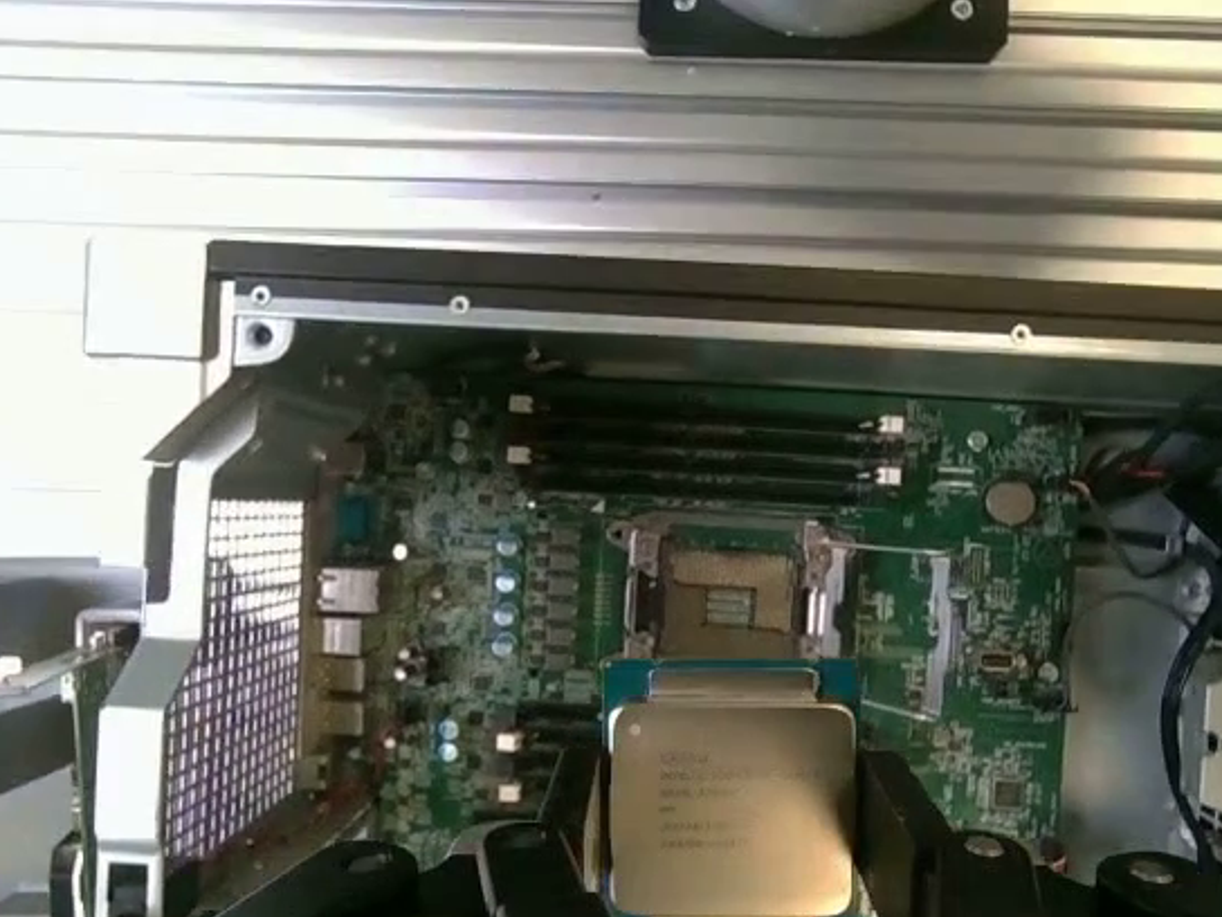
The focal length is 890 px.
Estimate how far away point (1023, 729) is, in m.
0.368
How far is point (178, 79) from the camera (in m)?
0.394
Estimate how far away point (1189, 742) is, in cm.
29.5
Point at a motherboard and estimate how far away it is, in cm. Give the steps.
Pixel: (551, 531)
Edge pixels: (319, 610), (1061, 647)
Apparent span = √((1061 - 319)² + (647 - 610)²) = 743 px
Actual span ≈ 30.1 cm
Depth = focal length × actual span / apparent span = 890 × 30.1 / 743 = 36.1 cm
